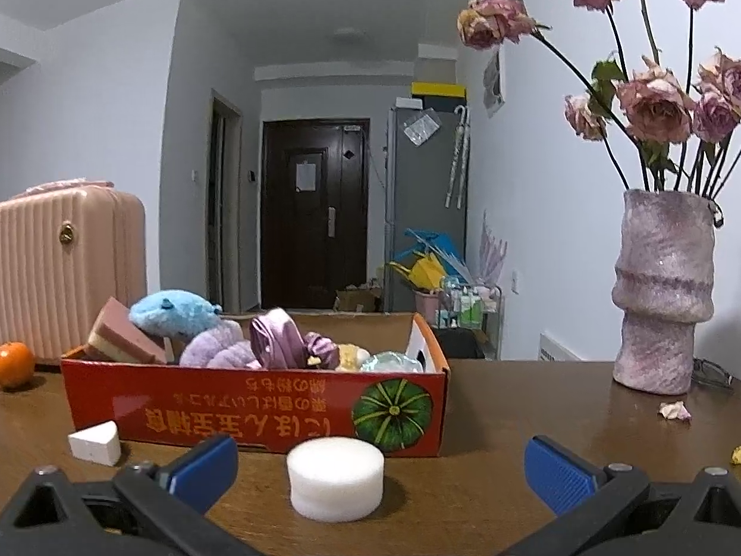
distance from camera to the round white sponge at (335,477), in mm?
250
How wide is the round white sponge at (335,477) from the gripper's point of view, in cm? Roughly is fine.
6
